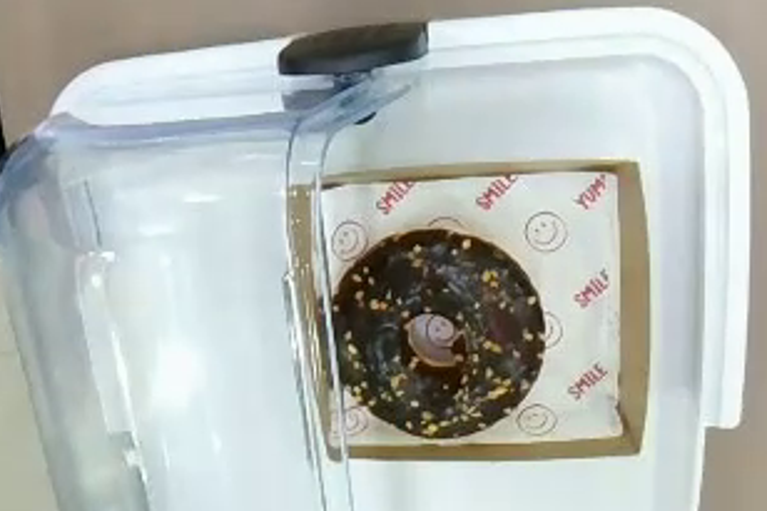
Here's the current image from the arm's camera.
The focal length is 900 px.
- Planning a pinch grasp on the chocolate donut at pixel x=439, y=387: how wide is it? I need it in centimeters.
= 8.9
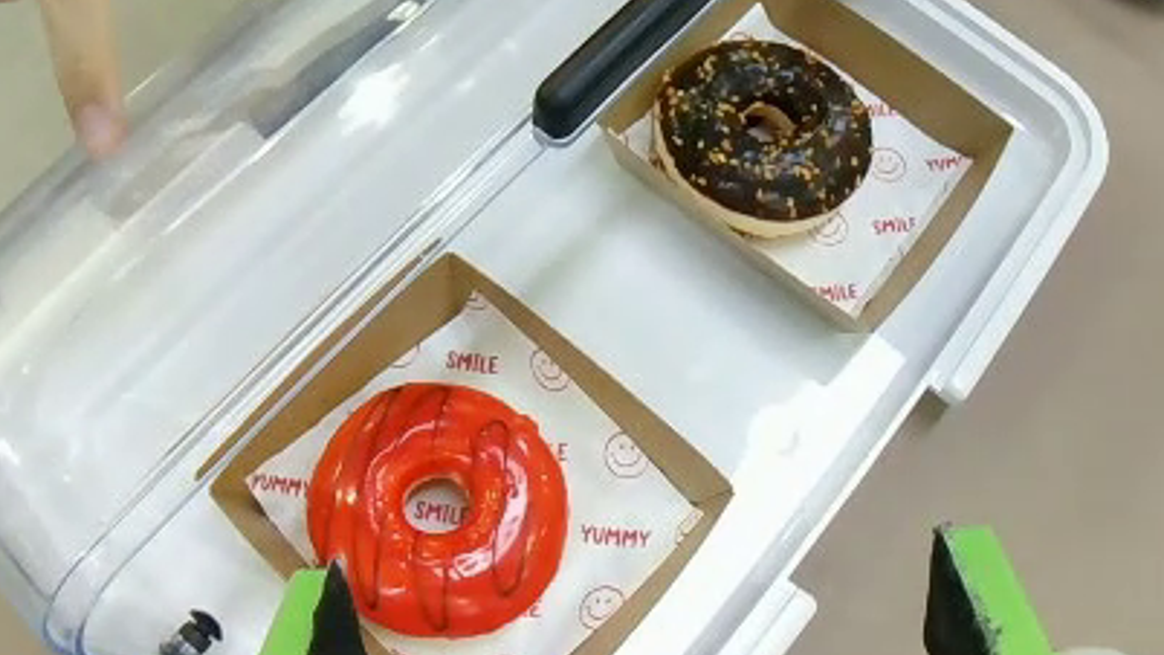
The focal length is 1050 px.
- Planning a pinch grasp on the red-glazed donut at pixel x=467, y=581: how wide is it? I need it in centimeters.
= 9.2
